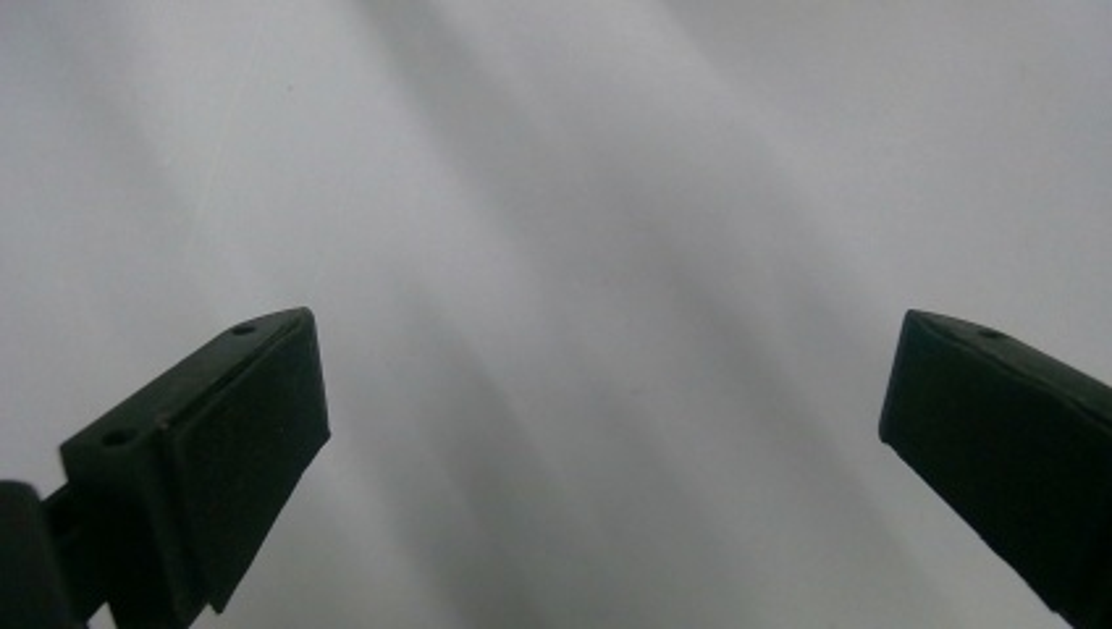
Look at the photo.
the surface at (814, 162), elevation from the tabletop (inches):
0.0
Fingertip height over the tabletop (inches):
1.4
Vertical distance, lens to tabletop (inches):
5.7
